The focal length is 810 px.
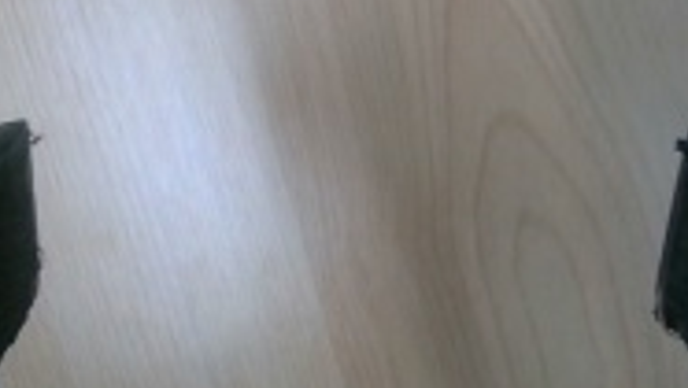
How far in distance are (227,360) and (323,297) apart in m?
0.026

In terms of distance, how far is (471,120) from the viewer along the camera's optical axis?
16.8cm

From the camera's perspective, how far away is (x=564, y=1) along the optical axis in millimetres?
163

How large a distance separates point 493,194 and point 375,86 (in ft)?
0.109

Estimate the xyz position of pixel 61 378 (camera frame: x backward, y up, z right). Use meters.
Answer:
(-0.184, -0.043, -0.066)

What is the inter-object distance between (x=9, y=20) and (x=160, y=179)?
1.88 inches

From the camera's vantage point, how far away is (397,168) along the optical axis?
17.1 centimetres

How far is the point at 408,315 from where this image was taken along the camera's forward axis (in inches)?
7.01

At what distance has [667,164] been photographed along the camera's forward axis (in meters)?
0.170

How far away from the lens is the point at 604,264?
0.571 feet

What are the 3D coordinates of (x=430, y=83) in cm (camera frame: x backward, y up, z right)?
(-16.7, 2.3, 1.8)

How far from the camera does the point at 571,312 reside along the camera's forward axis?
0.177 meters

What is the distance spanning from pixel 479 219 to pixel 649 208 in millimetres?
34

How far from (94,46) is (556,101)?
0.097 m

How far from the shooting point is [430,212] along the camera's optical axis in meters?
0.173

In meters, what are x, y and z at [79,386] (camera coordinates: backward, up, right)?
(-0.184, -0.044, -0.061)

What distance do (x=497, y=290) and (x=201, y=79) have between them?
7.7cm

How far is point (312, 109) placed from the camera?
0.553 feet
